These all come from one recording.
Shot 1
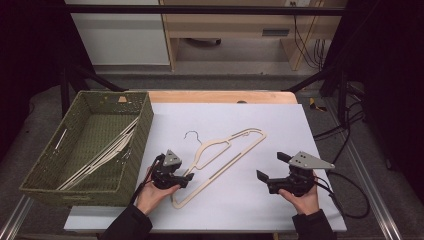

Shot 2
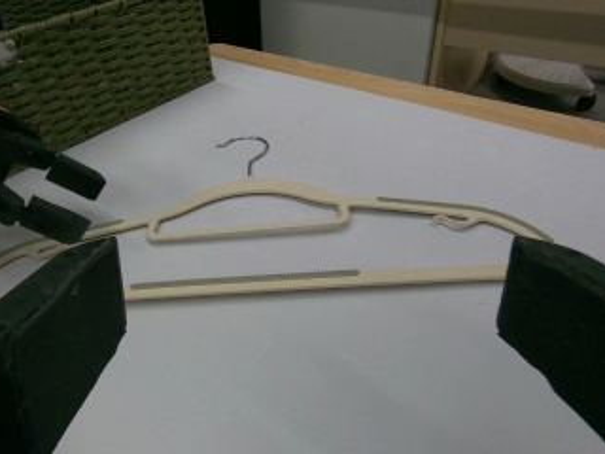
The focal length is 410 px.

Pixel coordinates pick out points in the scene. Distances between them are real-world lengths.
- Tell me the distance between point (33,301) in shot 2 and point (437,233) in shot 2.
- 273 millimeters
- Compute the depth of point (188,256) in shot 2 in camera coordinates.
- 290 millimeters
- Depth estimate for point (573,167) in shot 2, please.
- 349 millimeters
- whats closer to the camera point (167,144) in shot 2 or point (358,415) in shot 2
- Point (358,415) in shot 2
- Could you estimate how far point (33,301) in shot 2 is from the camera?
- 61 millimeters
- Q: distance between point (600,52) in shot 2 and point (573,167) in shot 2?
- 1141 millimeters
